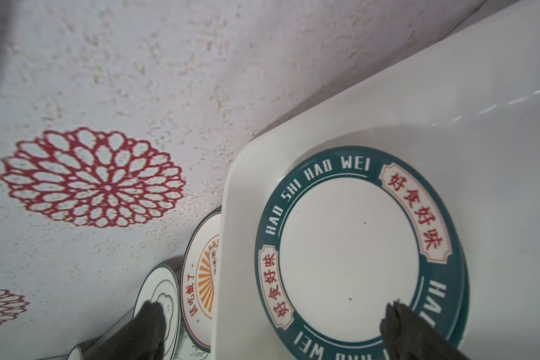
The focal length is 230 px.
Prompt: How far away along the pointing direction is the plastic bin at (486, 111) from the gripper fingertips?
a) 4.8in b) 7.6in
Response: a

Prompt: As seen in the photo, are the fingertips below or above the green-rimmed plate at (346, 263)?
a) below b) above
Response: a

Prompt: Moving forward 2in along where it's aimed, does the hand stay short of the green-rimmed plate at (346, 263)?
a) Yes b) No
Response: a

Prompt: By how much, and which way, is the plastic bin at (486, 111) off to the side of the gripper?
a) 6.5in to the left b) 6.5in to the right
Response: b

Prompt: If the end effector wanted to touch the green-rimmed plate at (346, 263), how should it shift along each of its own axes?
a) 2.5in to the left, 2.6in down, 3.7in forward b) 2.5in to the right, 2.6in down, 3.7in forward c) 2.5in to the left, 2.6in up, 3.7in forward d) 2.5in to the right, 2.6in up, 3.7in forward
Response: b

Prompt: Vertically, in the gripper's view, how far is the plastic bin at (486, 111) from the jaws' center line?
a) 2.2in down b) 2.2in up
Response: b

